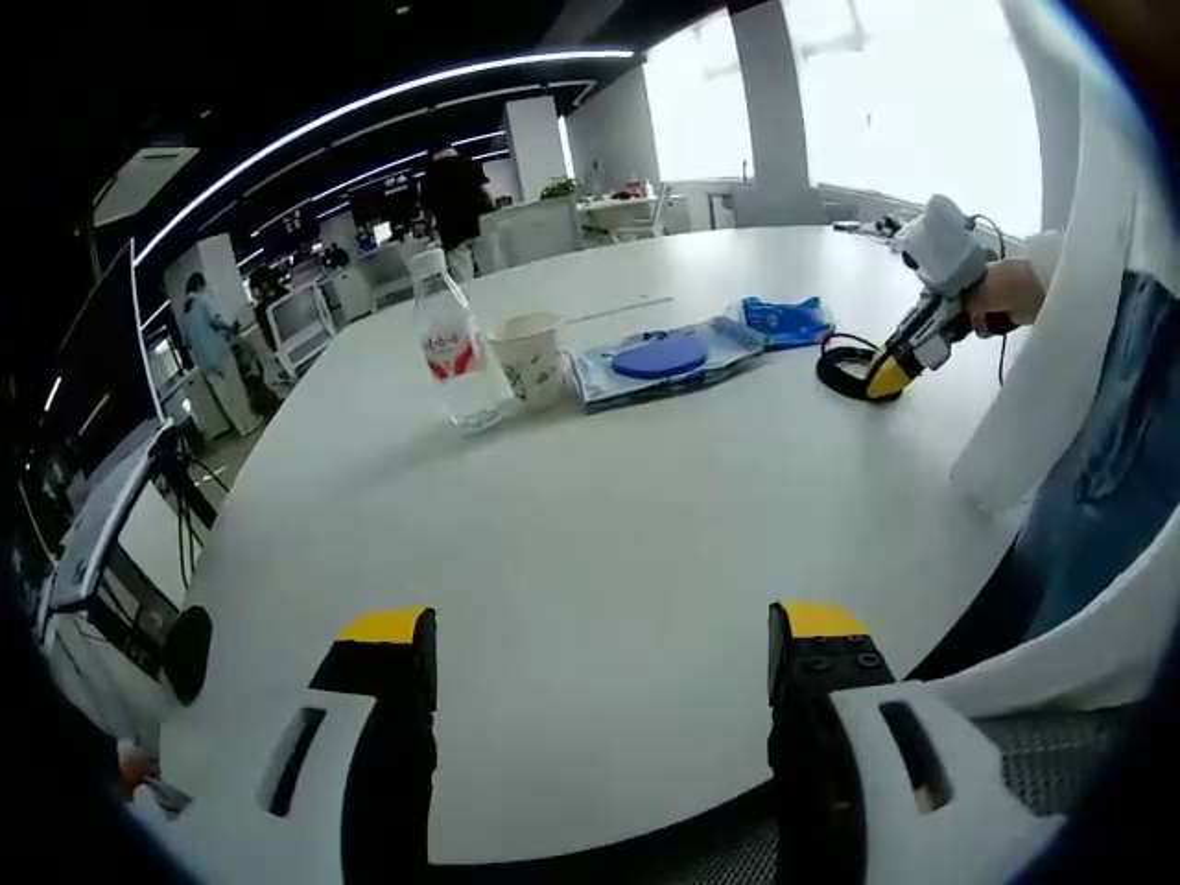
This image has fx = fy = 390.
Operator: which of the blue disc at pixel <673, 354> and the bottle at pixel <452, 342> does the camera see from farther away
Robot: blue disc
Operator: How far do you reckon the paper cup at pixel <526, 349> is from the bottle at pixel <452, 342>? I need it in meters.
Robot: 0.067
Operator: How wide do my fingers need to spread to hold the paper cup at pixel <526, 349>? I need it in meters.
Robot: 0.057
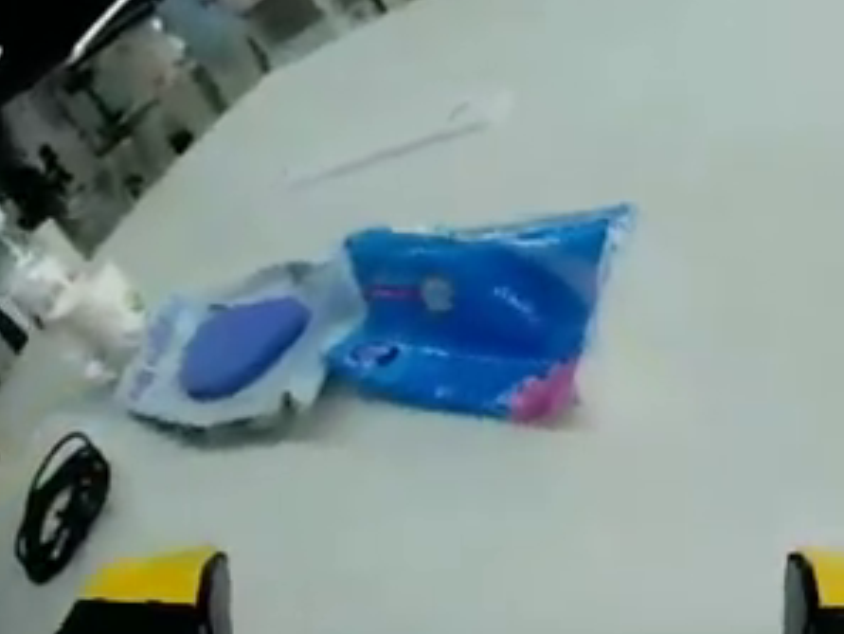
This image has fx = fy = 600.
Operator: How wide do my fingers need to spread to hold the blue packet at pixel <475, 328>? I need it in meters.
Robot: 0.075
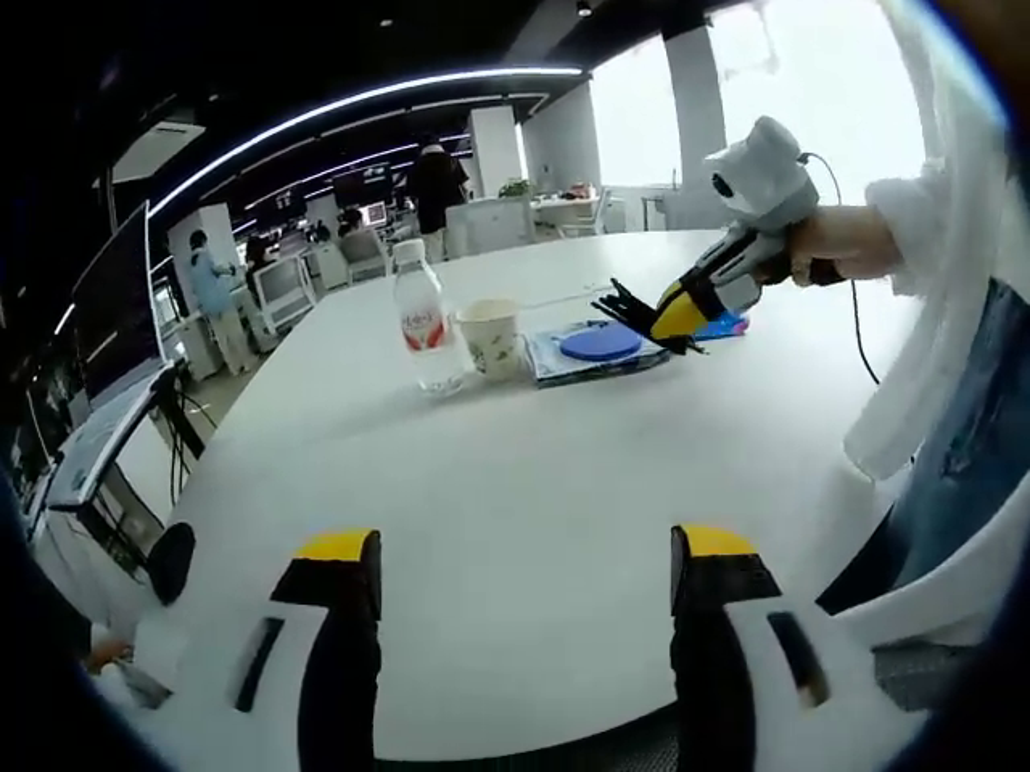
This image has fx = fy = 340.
Operator: How wide do my fingers need to spread to hold the white paper cup at pixel <488, 325>? I need it in meters.
Robot: 0.057
